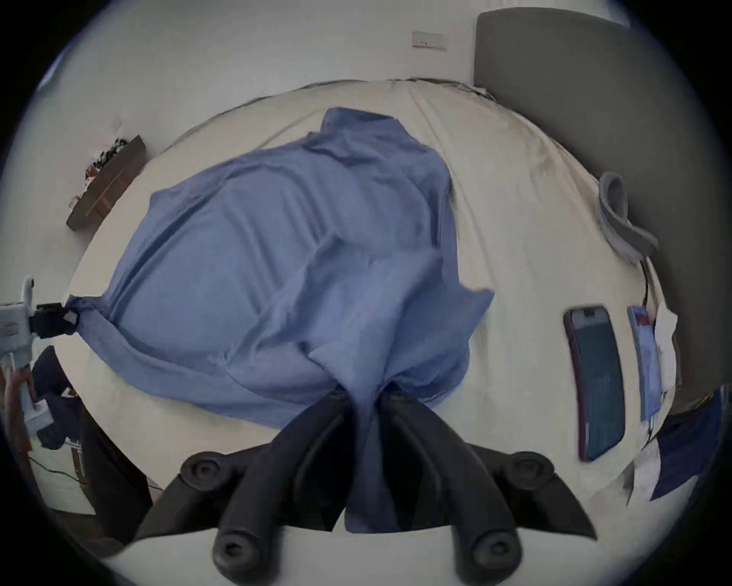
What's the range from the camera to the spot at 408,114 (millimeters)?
Around 407 millimeters.
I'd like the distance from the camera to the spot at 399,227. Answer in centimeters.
Maybe 21.4 centimeters.
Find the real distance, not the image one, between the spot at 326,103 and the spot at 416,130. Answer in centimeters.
~39.0 centimeters
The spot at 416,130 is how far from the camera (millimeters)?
Close to 351 millimeters.
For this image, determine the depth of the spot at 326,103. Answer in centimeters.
Around 51.1 centimeters.
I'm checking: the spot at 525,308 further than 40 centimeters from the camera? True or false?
False
